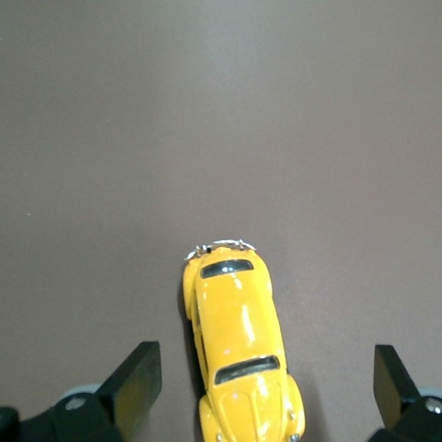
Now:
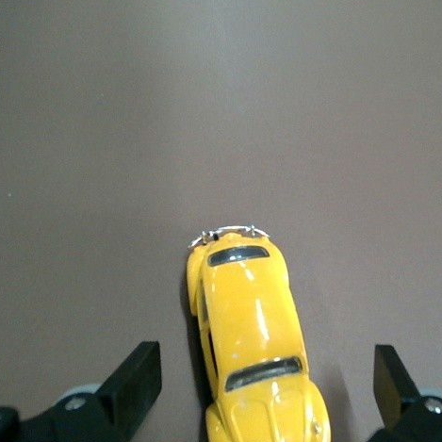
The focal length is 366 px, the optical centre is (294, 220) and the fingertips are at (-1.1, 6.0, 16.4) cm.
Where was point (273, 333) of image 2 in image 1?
[257, 335]
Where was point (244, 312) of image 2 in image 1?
[232, 317]
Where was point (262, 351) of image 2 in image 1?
[246, 350]
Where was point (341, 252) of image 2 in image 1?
[322, 261]
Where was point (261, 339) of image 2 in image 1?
[246, 340]
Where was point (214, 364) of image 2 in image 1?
[205, 361]
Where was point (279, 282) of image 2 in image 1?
[263, 291]
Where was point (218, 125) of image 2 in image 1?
[211, 145]
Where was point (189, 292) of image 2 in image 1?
[185, 299]
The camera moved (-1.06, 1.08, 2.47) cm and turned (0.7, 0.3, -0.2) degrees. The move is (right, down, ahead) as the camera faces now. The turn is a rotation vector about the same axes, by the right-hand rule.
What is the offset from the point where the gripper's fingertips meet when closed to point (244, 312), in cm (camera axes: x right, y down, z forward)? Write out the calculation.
In image 1: (232, 317)
Lens distortion: small
With the camera's turn undone = (232, 317) rotated by (-0.7, -0.3, 0.2) degrees = (229, 322)
Parallax in x = 229 - 244 = -15 px
Pixels from centre = 229 - 294 = -65 px
Depth = (focal length · move right - pixels from centre · move ahead) / parallax = (366 · (-1.06) - (-65) · 2.47) / (-15) = (-387.96 - (-160.55)) / (-15) = -227.41 / (-15) = 15.2 cm
Right of the camera = (x - centre x) · depth / focal length = (244 - 294) · 15.2 / 366 = -2.1 cm
Down from the camera = (y - centre y) · depth / focal length = (312 - 220) · 15.2 / 366 = 3.8 cm
From the fingertips = (right, down, depth) - fingertips = (-2.1, 3.8, 15.2) - (-1.1, 6.0, 16.4) = (-1.0, -2.2, -1.2) cm
Would closing now pinch that exact spot? no
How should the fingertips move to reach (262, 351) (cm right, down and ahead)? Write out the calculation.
In image 1: (246, 350)
Lens distortion: small
With the camera's turn undone = (246, 350) rotated by (-0.7, -0.3, 0.2) degrees = (243, 355)
Parallax in x = 243 - 262 = -19 px
Pixels from centre = 243 - 294 = -51 px
Depth = (focal length · move right - pixels from centre · move ahead) / parallax = (366 · (-1.06) - (-51) · 2.47) / (-19) = (-387.96 - (-125.97)) / (-19) = -261.99 / (-19) = 13.8 cm
Right of the camera = (x - centre x) · depth / focal length = (262 - 294) · 13.8 / 366 = -1.2 cm
Down from the camera = (y - centre y) · depth / focal length = (351 - 220) · 13.8 / 366 = 4.9 cm
From the fingertips = (right, down, depth) - fingertips = (-1.2, 4.9, 13.8) - (-1.1, 6.0, 16.4) = (-0.1, -1.1, -2.6) cm
Would closing now pinch that exact spot? maybe
